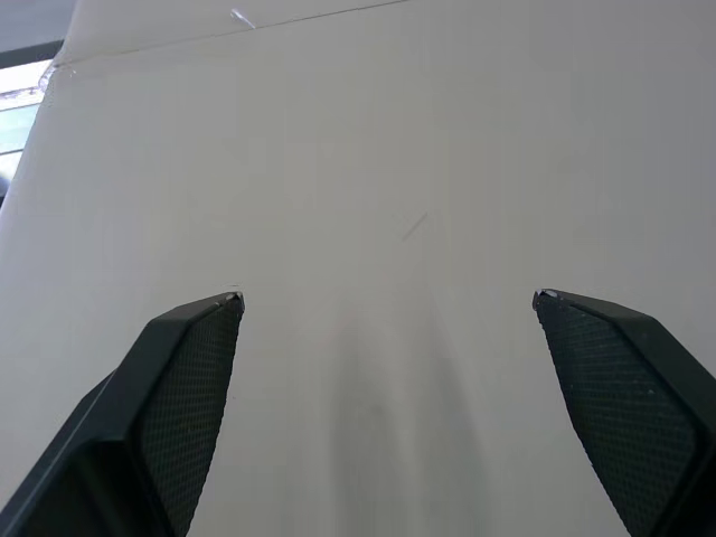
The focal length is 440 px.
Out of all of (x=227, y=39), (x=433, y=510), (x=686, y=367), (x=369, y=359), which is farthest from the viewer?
(x=227, y=39)

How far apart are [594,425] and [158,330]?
7.9 cm

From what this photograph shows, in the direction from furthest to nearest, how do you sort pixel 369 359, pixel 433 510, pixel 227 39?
pixel 227 39
pixel 369 359
pixel 433 510

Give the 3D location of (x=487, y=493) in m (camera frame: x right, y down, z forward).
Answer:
(0.042, 0.073, 0.140)

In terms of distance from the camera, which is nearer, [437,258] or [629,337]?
[629,337]

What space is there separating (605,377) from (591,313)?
1.2 centimetres

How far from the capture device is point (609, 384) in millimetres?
74

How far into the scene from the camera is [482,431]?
0.494ft

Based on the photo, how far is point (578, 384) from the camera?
0.276 feet

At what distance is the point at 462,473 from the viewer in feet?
0.478

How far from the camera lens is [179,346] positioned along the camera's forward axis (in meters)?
0.069

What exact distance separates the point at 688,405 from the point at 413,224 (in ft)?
0.481

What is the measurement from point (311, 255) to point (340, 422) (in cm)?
7.4

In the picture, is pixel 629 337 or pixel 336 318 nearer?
pixel 629 337

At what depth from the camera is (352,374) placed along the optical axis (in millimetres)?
170

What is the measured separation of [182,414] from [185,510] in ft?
0.051

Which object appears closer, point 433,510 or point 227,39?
point 433,510

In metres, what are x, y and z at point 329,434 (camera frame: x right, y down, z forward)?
(-0.010, 0.060, 0.160)

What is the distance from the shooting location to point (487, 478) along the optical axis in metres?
0.143

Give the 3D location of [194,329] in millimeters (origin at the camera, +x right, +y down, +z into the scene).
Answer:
(-28, 10, 74)

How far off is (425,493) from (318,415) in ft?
0.152

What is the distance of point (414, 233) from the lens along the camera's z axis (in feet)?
0.640

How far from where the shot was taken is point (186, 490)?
7.0 cm
